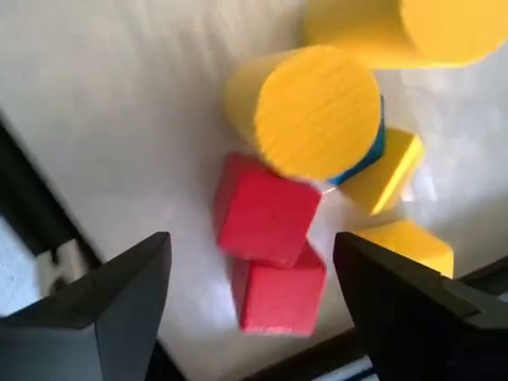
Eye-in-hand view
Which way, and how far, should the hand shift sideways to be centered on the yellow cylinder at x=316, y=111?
Right: 0.5 in
